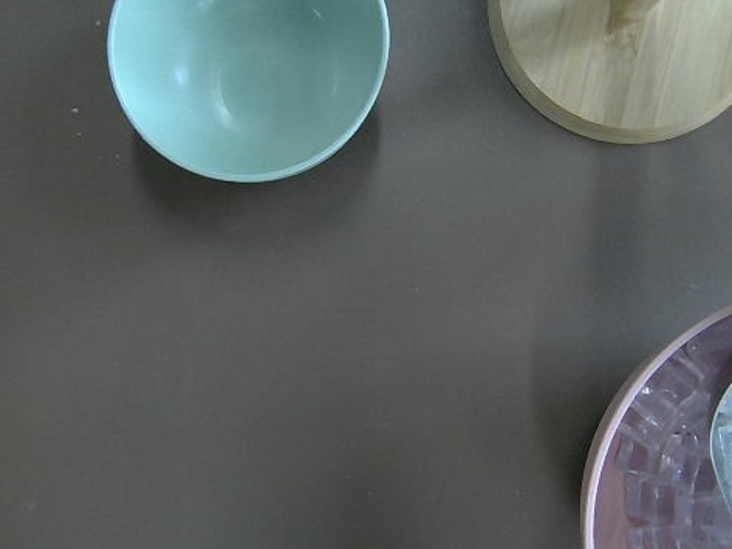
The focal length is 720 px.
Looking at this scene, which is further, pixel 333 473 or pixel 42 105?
pixel 42 105

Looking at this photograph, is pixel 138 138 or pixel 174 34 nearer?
pixel 174 34

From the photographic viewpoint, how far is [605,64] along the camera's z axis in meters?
0.378

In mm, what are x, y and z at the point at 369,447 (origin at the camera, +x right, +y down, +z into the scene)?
(2, 93, 380)

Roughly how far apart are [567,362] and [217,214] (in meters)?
0.206

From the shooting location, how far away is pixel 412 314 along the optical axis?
1.263 ft

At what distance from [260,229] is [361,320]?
7.5cm

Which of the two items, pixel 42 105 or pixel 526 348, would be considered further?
pixel 42 105

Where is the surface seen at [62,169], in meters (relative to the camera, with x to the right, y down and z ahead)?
(-0.170, -0.059, 0.402)

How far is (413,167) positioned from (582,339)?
0.129m

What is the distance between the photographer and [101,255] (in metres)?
0.397

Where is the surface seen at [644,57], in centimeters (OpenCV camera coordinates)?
(14.6, -11.4, 37.7)

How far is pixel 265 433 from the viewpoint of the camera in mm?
384

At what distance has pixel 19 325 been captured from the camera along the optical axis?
15.61 inches

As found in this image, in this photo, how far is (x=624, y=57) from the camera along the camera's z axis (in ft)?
1.240

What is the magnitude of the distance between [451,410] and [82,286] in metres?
0.213

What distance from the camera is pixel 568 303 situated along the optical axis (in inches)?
14.98

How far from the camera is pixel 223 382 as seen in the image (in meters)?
0.387

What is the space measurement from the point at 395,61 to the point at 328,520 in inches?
9.92

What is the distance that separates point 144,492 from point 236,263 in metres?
0.133

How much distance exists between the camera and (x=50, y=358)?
0.394m
